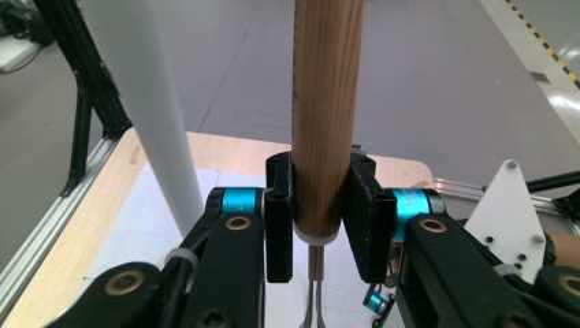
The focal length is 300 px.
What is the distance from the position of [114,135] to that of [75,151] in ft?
0.620

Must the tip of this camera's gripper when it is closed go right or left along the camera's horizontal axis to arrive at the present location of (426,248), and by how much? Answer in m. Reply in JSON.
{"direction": "right", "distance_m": 0.019}

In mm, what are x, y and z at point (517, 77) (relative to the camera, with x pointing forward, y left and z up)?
(1999, -1546, 592)

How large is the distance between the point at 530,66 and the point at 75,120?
9.096ft

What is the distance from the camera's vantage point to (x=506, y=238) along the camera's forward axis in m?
0.228

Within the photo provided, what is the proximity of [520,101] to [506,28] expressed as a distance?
1114mm

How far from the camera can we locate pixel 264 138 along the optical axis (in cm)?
136.2

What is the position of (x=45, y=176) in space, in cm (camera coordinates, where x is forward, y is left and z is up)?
(111.7, 92.7, -4.9)

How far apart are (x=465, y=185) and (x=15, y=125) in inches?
78.34

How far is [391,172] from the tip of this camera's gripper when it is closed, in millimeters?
474

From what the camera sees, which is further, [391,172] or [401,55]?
[401,55]

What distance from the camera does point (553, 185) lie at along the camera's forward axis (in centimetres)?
121.1

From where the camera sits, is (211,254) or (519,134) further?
(519,134)

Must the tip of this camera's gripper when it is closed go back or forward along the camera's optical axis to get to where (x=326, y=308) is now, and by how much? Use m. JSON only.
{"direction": "forward", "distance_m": 0.268}

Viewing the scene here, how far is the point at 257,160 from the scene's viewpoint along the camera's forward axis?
0.532 metres

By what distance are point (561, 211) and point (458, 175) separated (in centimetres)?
45.0

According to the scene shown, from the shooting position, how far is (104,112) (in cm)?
115.9

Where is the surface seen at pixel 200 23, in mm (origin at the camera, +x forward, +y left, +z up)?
(1982, 602, 942)

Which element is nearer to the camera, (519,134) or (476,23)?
(519,134)

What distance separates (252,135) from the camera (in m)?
1.368

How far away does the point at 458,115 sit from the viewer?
166.4cm

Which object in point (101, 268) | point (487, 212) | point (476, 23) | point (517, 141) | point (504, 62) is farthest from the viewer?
point (476, 23)

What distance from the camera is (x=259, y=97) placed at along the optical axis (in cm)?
154.6

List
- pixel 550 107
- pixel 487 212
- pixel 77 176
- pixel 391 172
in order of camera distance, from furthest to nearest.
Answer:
pixel 550 107 > pixel 77 176 > pixel 391 172 > pixel 487 212

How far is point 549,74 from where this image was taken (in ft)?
6.803

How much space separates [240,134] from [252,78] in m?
0.443

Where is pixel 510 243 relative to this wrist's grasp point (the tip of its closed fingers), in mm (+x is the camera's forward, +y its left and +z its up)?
(114, -161, -54)
